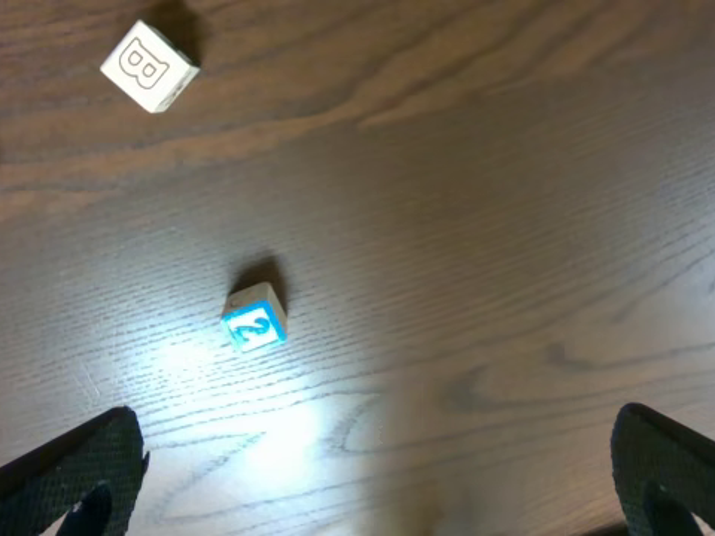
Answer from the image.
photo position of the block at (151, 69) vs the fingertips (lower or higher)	higher
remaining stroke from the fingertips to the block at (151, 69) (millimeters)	173
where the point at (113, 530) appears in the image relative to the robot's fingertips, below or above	below
